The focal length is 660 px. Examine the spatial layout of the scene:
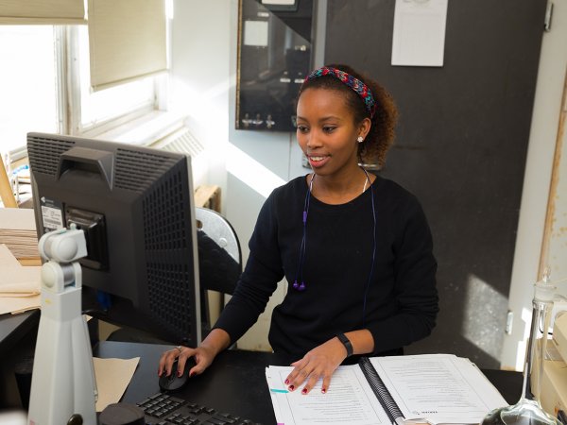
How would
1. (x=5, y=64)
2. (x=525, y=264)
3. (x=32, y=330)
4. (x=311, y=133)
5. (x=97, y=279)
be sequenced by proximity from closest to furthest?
(x=97, y=279) → (x=32, y=330) → (x=311, y=133) → (x=5, y=64) → (x=525, y=264)

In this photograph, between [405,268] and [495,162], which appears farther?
[495,162]

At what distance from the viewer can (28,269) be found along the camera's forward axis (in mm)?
1420

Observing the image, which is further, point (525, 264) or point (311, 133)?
point (525, 264)

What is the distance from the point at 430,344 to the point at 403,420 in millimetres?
1766

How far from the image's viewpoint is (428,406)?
1166 mm

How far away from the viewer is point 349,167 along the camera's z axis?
5.33 ft

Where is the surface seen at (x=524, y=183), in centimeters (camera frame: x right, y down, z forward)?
(97, -12, 266)

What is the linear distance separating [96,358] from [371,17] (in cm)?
170

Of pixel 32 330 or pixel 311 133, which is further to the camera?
pixel 311 133

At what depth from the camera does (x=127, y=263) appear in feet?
3.47

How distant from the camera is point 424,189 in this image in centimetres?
266

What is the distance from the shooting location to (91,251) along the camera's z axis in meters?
1.08

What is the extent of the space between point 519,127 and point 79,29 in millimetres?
1795

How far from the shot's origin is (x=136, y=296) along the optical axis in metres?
1.07

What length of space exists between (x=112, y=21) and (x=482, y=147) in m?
1.56

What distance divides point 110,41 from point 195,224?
1.79m

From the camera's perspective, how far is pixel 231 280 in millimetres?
1910

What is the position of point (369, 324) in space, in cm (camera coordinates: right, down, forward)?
(20, 27, 156)

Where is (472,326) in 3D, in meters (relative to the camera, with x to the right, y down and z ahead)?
(0.80, 0.48, 2.78)

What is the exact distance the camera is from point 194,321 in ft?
3.54

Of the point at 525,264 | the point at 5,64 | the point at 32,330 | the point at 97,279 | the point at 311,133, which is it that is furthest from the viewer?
the point at 525,264

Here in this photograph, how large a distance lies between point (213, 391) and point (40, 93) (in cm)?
168
